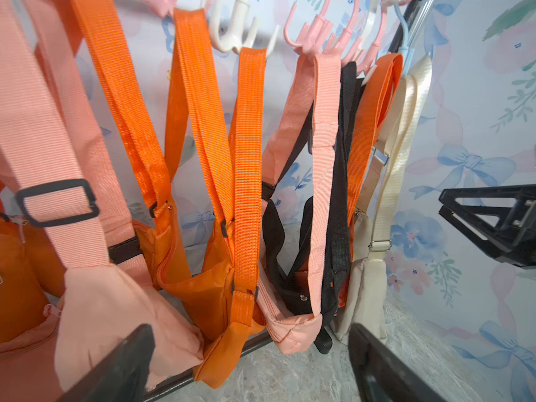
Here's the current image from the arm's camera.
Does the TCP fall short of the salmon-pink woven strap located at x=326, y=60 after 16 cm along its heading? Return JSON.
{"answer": true}
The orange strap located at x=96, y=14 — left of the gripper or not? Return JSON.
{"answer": true}
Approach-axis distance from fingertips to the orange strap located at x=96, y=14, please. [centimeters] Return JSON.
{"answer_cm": 14}
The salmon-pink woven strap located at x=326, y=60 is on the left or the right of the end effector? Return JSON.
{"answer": "right"}
